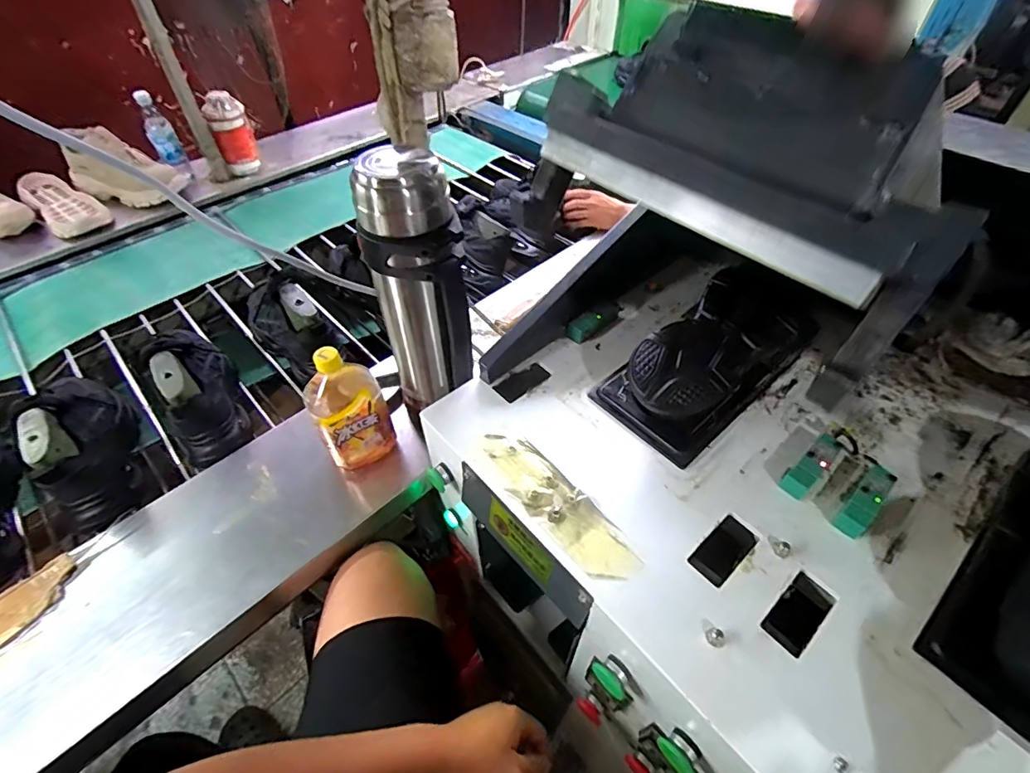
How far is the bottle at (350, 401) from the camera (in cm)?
66.0
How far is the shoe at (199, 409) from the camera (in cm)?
78.1
